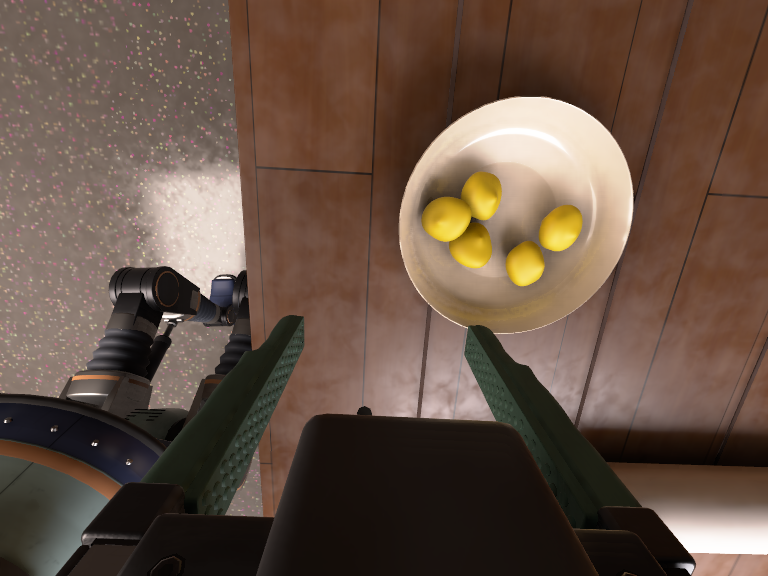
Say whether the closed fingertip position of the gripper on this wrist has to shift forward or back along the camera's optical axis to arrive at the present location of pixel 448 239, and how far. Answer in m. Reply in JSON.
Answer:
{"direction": "forward", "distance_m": 0.216}

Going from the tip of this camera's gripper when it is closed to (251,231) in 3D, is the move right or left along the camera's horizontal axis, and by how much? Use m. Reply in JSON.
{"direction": "left", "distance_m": 0.169}

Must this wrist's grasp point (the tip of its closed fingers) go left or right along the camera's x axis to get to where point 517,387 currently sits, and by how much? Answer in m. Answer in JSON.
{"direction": "right", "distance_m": 0.045}

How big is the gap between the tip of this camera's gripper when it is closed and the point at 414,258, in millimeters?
241

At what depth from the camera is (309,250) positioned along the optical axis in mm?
428

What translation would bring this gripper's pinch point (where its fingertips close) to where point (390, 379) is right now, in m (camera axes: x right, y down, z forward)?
(0.009, 0.110, 0.319)

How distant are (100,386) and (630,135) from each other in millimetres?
960

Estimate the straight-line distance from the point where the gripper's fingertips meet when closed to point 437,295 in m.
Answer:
0.25

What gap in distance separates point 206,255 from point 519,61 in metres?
1.17

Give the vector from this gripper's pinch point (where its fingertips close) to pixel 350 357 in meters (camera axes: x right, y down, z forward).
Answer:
(-0.049, 0.075, 0.307)

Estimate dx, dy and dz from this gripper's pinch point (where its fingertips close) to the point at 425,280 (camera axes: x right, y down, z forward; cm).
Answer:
(5.0, -3.3, 23.9)

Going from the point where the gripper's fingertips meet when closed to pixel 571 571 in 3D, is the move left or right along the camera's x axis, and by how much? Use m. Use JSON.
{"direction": "right", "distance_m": 0.016}

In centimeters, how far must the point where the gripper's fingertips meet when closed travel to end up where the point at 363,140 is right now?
30.0

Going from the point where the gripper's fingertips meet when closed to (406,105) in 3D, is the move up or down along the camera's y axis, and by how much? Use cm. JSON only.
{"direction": "up", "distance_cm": 23.4}

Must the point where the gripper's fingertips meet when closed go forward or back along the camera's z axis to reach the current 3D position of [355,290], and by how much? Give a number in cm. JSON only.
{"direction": "forward", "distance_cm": 27.8}

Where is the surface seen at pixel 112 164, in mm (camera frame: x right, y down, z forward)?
(-915, -416, 1117)

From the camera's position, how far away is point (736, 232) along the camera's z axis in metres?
0.43

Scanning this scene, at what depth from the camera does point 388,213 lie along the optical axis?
41.6 centimetres

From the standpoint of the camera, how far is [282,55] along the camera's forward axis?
14.34 inches

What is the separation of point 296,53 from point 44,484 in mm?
518
